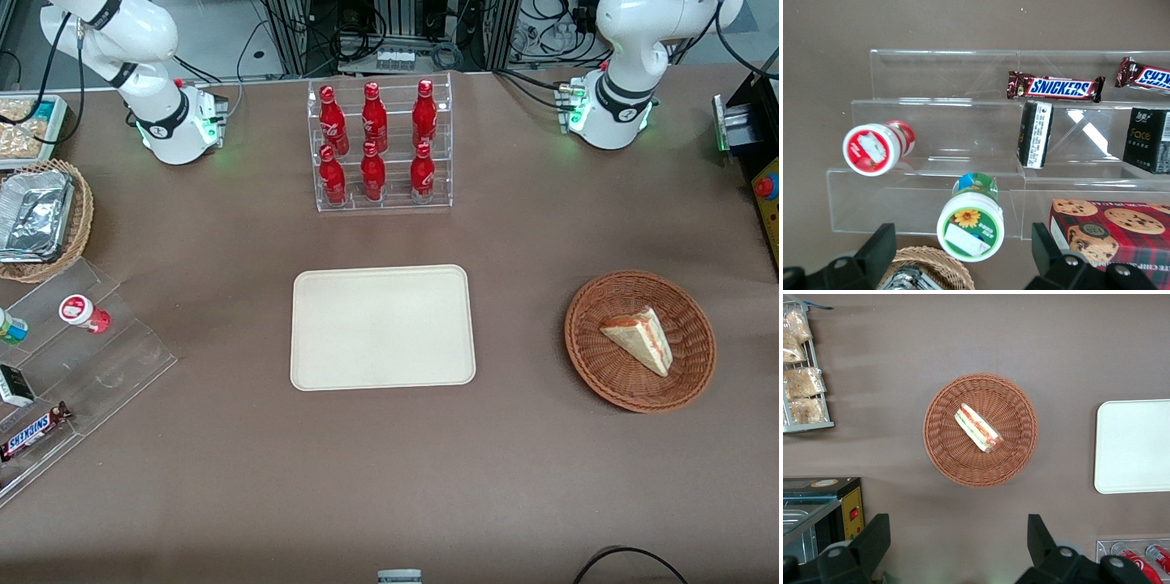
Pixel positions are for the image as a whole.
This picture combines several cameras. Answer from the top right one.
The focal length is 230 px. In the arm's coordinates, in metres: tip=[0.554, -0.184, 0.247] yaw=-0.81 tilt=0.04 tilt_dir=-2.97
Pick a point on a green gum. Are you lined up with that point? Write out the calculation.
Green gum: pixel (970, 225)
Going straight down, the gripper lands at: (967, 207)
Gap right in the image ≈ 0.002 m
Gap up in the image ≈ -0.015 m
Image right, in the arm's axes = (cos(yaw), sin(yaw)) = (cos(-0.81), sin(-0.81)) = (0.689, -0.724)
Image up, in the arm's axes = (-sin(yaw), cos(yaw)) = (0.724, 0.689)
Move = gap right × image right + gap up × image up = 0.002 × (0.689, -0.724) + (-0.015) × (0.724, 0.689) = (-0.009, -0.012) m
New position = tip + move = (0.554, -0.184) + (-0.009, -0.012) = (0.545, -0.196) m
Distance to move = √((-0.009)² + (-0.012)²) = 0.015 m
Lined up (within 0.02 m)? 0.015 < 0.02, so yes
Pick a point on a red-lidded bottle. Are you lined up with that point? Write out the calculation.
Red-lidded bottle: pixel (876, 148)
Going straight down, the gripper lands at: (967, 207)
Gap right in the image ≈ -0.097 m
Gap up in the image ≈ 0.039 m
Image right, in the arm's axes = (cos(yaw), sin(yaw)) = (cos(-0.81), sin(-0.81)) = (0.689, -0.724)
Image up, in the arm's axes = (-sin(yaw), cos(yaw)) = (0.724, 0.689)
Move = gap right × image right + gap up × image up = -0.097 × (0.689, -0.724) + 0.039 × (0.724, 0.689) = (-0.039, 0.097) m
New position = tip + move = (0.554, -0.184) + (-0.039, 0.097) = (0.515, -0.087) m
Distance to move = √((-0.039)² + 0.097²) = 0.105 m
Lined up (within 0.02 m)? 0.105 ≥ 0.02, so no
